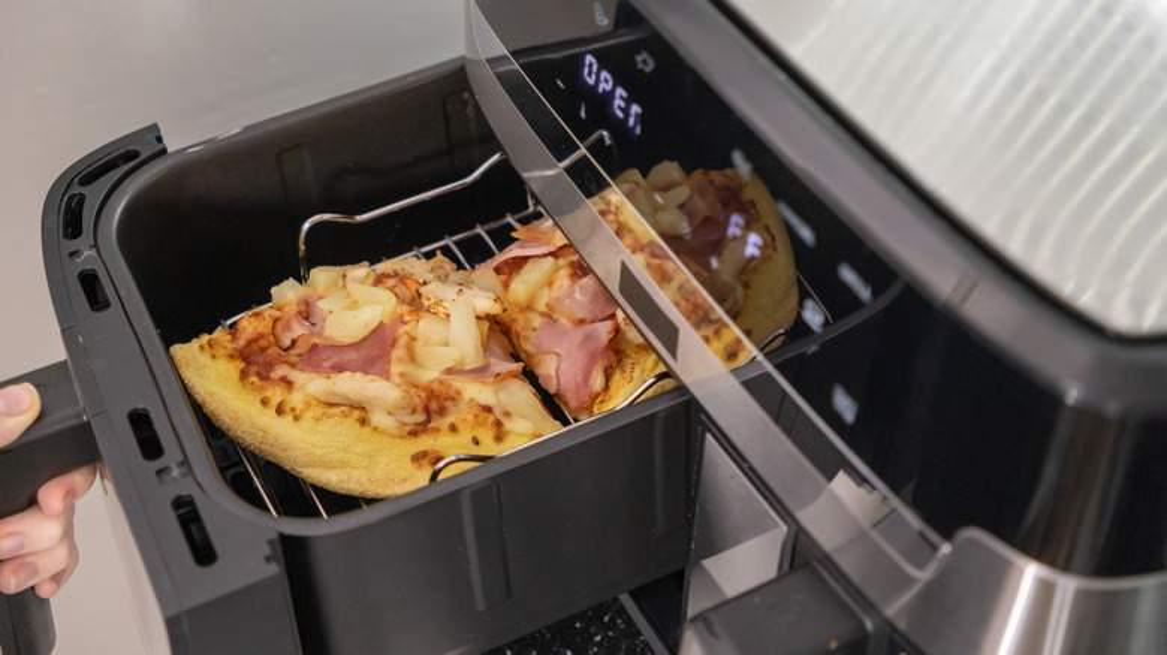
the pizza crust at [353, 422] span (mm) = 141
